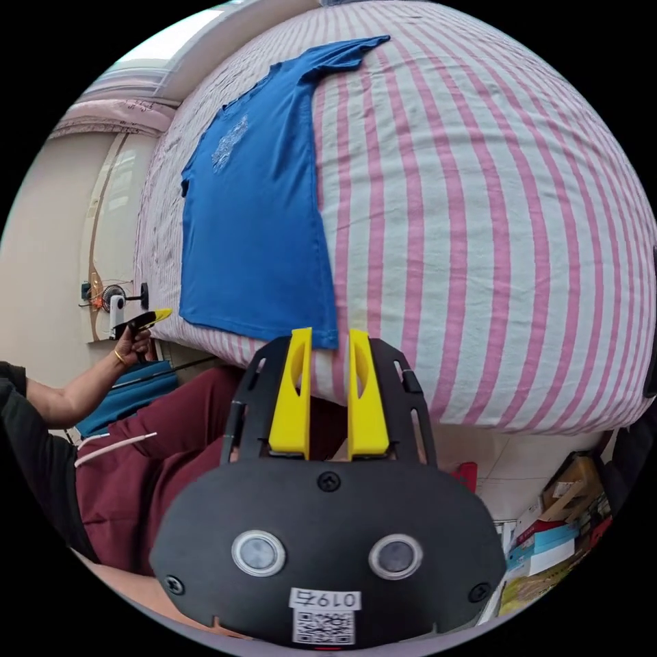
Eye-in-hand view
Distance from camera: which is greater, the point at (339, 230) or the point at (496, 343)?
Depth comparison of the point at (339, 230) and the point at (496, 343): the farther is the point at (339, 230).
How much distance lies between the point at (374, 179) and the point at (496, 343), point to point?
The distance from the point at (374, 179) to the point at (496, 343) is 8.2 in.
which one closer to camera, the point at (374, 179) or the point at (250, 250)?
In the depth comparison of the point at (374, 179) and the point at (250, 250), the closer one is the point at (374, 179).
